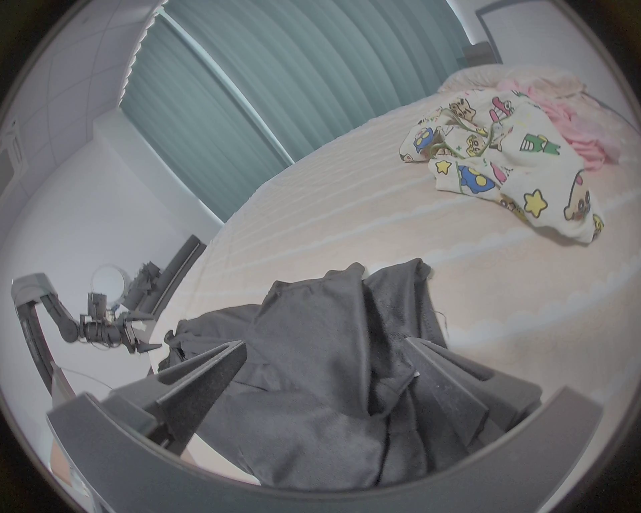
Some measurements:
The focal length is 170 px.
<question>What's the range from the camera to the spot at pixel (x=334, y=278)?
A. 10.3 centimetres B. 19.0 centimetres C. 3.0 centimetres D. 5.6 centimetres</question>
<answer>B. 19.0 centimetres</answer>
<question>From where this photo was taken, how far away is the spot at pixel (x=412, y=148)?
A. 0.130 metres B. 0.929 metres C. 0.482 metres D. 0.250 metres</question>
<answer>D. 0.250 metres</answer>
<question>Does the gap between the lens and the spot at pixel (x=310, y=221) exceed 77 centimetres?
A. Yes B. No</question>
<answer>B. No</answer>
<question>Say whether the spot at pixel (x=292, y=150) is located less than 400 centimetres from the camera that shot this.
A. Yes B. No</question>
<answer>A. Yes</answer>
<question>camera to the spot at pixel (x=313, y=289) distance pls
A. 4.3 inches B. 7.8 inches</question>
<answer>B. 7.8 inches</answer>
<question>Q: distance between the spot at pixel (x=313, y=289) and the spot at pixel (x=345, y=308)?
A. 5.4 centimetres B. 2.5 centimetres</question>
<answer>A. 5.4 centimetres</answer>
